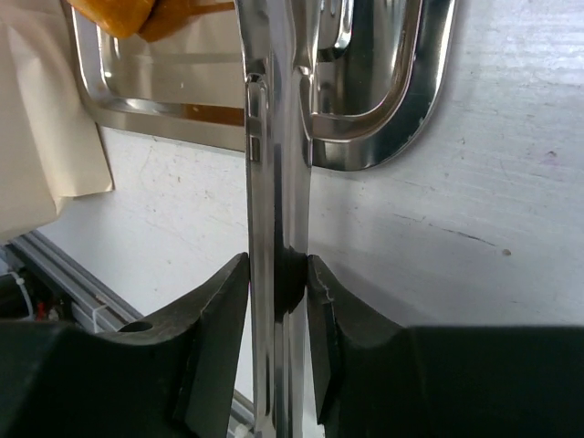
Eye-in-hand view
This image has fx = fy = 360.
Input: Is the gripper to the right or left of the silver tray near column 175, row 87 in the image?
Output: right
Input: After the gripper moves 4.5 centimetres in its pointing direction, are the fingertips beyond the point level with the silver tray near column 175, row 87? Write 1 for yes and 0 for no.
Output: 0
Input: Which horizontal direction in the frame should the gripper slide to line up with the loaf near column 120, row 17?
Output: left
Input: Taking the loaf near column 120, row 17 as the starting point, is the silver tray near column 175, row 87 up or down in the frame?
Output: down
